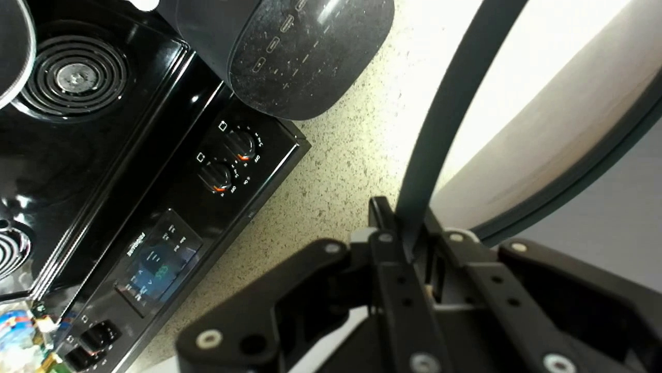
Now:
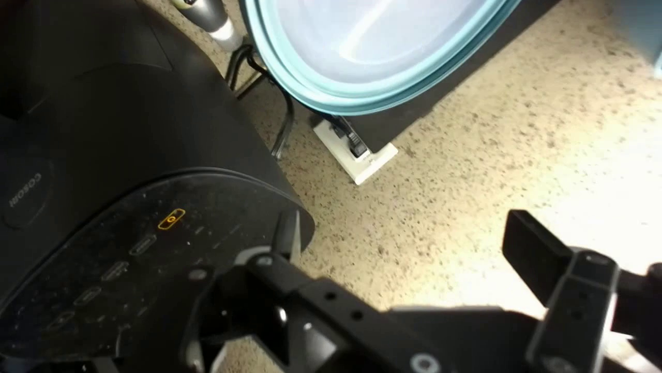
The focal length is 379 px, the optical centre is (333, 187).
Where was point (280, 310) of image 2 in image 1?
on the gripper
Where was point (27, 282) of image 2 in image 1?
[250, 21]
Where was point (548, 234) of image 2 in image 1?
on the gripper
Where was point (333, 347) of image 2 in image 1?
on the gripper
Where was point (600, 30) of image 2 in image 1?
out of view
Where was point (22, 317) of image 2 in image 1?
[243, 55]
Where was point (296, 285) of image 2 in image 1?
on the gripper
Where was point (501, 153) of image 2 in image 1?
out of view
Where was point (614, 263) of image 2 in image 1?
on the gripper
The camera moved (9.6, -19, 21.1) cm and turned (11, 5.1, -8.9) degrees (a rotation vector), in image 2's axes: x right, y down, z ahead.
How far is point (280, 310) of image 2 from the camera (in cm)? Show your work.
Match in image 1: it moves with the camera, so can't triangulate
Estimated depth ≈ 9.9 cm
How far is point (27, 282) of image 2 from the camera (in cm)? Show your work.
Match in image 1: (250, 21)
Lens distortion: small
Corrected for the turn = (250, 21) rotated by (-11, -5.1, 8.9) degrees = (241, 87)
Shift in x = 241 - 27 = 214 px
Pixels from centre = 241 - 333 = -92 px
Depth = (focal length × move right - pixels from centre × move ahead) / shift = (379 × 9.6 - (-92) × 21.1) / 214 = (3638.4 - (-1941.2)) / 214 = 5579.6 / 214 = 26.1 cm
